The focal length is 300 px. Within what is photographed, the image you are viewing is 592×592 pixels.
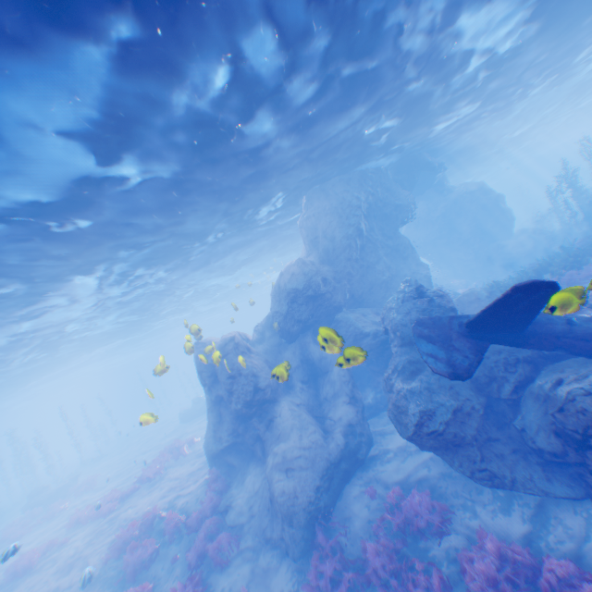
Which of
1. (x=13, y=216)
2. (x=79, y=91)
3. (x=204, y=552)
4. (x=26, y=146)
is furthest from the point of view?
(x=204, y=552)

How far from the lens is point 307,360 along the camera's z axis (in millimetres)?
15578

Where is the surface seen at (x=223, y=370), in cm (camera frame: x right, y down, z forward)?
(-325, 334, 1327)

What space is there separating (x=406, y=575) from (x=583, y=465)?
5486 mm

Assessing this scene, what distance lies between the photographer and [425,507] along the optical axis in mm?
9469

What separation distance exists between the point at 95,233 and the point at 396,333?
13269 mm

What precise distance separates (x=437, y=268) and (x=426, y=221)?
19.8 ft

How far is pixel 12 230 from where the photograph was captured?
10.1m

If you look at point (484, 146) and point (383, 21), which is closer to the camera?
point (383, 21)

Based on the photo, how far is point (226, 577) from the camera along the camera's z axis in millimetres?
10562

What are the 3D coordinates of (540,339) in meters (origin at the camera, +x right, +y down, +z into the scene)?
(6.64, 1.19, 8.03)

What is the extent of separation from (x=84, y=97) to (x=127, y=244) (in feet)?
29.3

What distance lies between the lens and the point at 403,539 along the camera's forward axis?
920 centimetres

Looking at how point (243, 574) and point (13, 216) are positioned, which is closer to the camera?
point (13, 216)

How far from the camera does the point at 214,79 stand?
319 inches

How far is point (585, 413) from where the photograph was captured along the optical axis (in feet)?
21.6

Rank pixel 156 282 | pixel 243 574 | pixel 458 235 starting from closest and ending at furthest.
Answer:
pixel 243 574, pixel 156 282, pixel 458 235

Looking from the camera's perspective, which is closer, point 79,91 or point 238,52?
point 79,91

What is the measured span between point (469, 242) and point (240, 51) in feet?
96.5

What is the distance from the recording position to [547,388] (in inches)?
317

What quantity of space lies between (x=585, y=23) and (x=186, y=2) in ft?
68.2

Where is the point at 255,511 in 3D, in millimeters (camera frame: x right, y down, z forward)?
(-1620, 8656, 11914)

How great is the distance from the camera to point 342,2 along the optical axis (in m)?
7.70
